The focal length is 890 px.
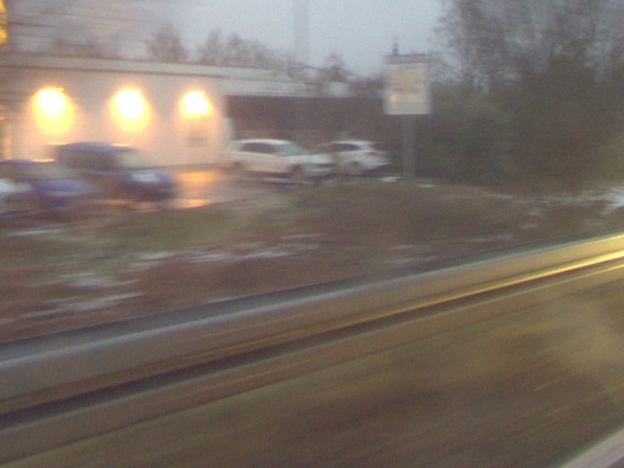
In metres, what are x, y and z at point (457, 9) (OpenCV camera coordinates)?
(2.19, -3.30, 14.05)

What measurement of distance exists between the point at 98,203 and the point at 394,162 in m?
22.2

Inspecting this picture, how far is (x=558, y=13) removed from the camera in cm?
1391

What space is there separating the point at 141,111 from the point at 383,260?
24.4 metres

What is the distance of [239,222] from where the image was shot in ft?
80.9

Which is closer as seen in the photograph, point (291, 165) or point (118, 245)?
point (118, 245)

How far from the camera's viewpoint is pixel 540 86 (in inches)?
545

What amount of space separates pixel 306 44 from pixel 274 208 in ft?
19.7

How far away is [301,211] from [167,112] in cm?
1724

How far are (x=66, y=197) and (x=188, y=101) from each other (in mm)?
23009

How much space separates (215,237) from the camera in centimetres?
2272

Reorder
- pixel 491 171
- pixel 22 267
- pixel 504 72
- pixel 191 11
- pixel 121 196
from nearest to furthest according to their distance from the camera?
1. pixel 191 11
2. pixel 504 72
3. pixel 22 267
4. pixel 121 196
5. pixel 491 171

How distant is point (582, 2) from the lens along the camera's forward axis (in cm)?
1286

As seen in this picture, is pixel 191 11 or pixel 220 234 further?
pixel 220 234

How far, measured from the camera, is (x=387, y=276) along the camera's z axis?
18364mm

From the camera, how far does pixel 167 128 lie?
1704 inches

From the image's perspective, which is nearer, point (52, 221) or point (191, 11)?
point (191, 11)

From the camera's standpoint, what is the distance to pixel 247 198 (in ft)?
92.7

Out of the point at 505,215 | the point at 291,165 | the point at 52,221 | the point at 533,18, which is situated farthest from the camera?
the point at 291,165

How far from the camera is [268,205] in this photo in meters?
28.0

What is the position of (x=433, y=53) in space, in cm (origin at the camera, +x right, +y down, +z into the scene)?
(486, -709, 3751)

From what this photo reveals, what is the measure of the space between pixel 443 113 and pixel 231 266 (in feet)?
88.2

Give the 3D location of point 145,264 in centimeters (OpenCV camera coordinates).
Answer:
(-331, 63, 1788)
